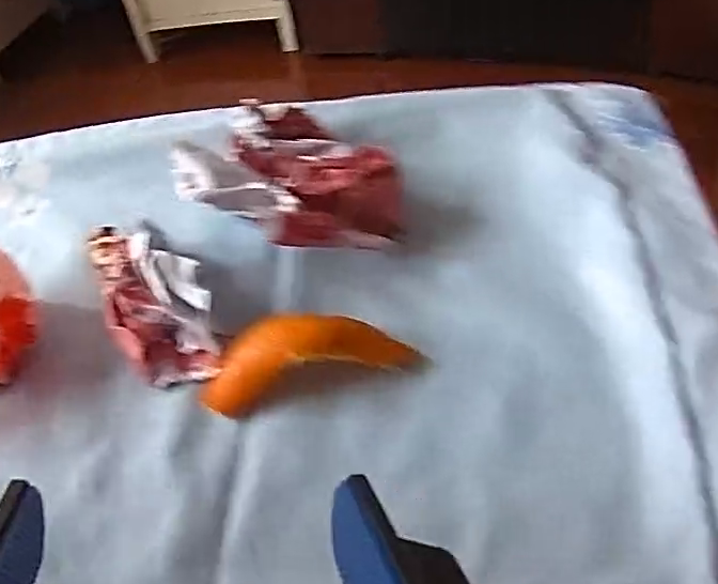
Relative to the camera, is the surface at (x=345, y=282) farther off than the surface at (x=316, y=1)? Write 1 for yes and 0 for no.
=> 0
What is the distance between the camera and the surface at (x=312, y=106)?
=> 30.2 cm
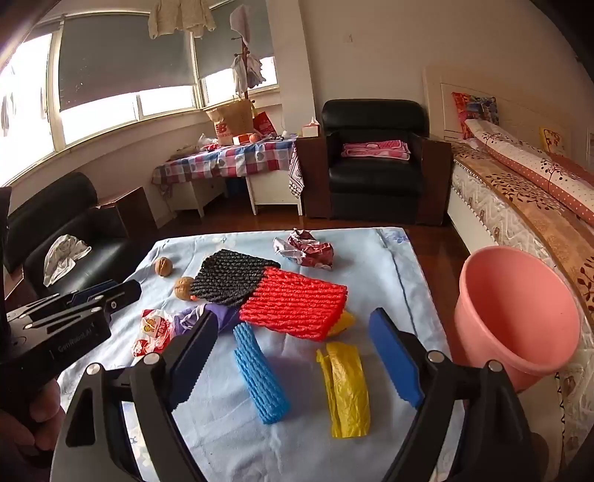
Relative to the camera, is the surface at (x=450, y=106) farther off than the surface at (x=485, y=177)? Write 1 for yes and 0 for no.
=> 1
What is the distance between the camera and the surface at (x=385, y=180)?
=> 118.8 cm
